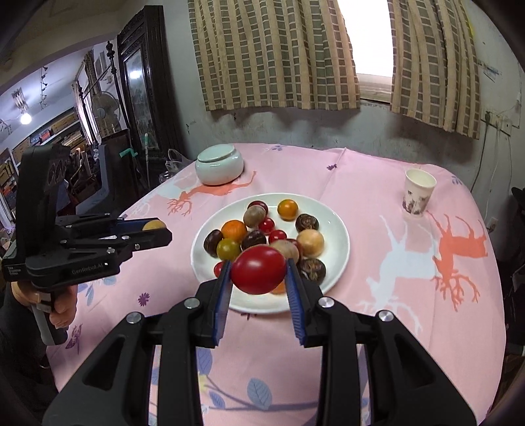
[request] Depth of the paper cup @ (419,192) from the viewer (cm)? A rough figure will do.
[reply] 29 centimeters
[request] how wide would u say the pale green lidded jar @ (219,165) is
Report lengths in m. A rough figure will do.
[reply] 0.14 meters
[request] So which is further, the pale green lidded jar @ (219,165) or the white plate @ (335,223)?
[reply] the pale green lidded jar
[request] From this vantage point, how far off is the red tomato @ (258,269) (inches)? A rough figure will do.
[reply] 4 inches
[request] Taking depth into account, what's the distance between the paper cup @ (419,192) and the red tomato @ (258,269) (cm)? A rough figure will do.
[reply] 36 centimeters
